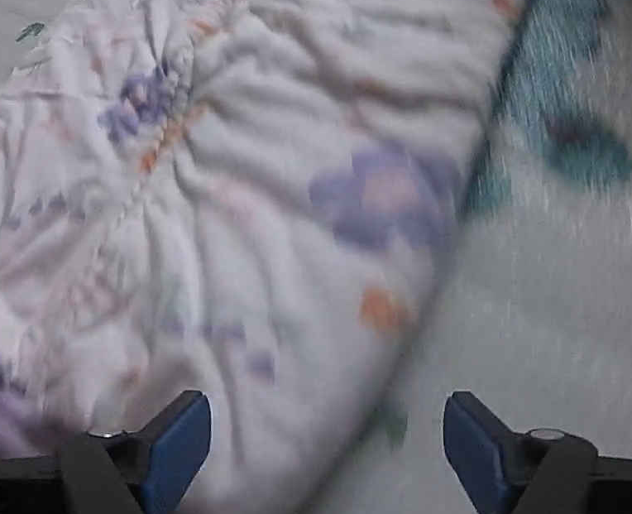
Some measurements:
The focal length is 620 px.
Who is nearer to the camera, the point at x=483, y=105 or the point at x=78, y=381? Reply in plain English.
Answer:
Of the two, the point at x=483, y=105 and the point at x=78, y=381, the one nearest the camera is the point at x=78, y=381.
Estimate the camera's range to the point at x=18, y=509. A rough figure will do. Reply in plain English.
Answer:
Relative to the camera, the point at x=18, y=509 sits at a depth of 8 centimetres.
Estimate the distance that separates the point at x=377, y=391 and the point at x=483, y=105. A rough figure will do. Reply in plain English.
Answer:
The segment joining the point at x=377, y=391 and the point at x=483, y=105 has a length of 12 centimetres.
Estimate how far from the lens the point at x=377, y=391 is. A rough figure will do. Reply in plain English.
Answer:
The scene depth at the point at x=377, y=391 is 18 centimetres.
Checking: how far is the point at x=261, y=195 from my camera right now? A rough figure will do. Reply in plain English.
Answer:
The point at x=261, y=195 appears at a camera distance of 22 centimetres.
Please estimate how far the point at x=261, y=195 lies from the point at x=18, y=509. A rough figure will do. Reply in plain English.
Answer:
From the point at x=261, y=195 to the point at x=18, y=509 it is 15 centimetres.
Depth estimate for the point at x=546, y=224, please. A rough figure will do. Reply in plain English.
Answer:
The z-distance from the camera to the point at x=546, y=224 is 20 centimetres.
